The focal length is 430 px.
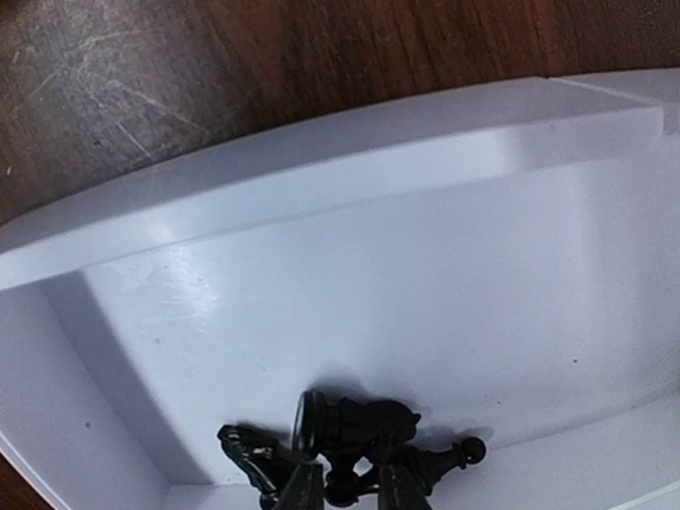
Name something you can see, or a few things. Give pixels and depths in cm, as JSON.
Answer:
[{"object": "tray", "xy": [314, 275], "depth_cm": 9.1}]

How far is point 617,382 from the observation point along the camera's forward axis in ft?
0.344

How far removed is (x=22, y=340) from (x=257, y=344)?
0.202 feet

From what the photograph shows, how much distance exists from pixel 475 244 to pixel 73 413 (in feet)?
0.368

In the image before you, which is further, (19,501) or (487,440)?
(19,501)

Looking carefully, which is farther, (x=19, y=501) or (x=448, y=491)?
(x=19, y=501)

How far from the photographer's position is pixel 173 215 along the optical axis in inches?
1.80

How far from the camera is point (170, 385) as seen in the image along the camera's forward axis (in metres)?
0.107

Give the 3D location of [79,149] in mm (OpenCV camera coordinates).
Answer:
(-59, -24, 83)

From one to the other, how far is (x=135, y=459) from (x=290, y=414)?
0.187ft

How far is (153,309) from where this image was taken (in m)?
0.097

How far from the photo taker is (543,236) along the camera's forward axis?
0.086 m

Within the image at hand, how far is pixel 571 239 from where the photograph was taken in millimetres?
86

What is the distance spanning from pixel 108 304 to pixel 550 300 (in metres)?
0.108

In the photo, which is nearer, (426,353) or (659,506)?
(426,353)

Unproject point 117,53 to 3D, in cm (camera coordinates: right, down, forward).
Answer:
(-4.7, -4.2, 7.4)

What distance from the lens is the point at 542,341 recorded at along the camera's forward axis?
0.098 metres

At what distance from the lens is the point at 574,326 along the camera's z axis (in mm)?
96
